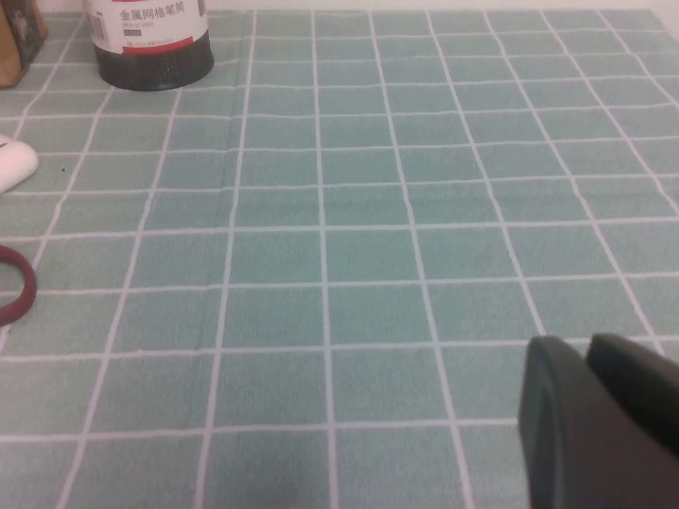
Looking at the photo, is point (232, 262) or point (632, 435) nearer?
point (632, 435)

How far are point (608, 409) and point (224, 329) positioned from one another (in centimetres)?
22.1

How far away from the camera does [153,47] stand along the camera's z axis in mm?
432

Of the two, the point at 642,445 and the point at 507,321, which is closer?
the point at 642,445

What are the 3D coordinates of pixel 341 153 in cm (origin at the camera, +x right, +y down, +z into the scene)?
(0.7, -6.8, 40.0)

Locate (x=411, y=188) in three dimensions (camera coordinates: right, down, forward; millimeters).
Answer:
(47, -43, 375)

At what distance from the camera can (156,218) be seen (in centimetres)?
34.7

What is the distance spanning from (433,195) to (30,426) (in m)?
0.24

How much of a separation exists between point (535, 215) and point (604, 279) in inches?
2.18

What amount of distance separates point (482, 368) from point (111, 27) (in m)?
0.32

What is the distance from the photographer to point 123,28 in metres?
0.42

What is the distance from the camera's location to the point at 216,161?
38.9cm

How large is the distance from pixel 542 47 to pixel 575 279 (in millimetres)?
274

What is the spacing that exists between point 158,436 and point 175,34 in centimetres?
29.2

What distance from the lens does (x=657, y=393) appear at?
0.303 ft

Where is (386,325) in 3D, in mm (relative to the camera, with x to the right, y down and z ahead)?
(26, 29, 296)

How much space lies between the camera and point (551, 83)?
0.48 m

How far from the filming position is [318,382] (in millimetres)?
271

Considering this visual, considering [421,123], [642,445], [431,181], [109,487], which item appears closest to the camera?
[642,445]

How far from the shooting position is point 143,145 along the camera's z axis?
1.308 ft

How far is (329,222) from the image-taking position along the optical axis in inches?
13.79

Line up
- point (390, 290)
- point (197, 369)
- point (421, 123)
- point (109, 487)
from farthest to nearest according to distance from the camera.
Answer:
point (421, 123)
point (390, 290)
point (197, 369)
point (109, 487)

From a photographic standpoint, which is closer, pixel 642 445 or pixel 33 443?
pixel 642 445
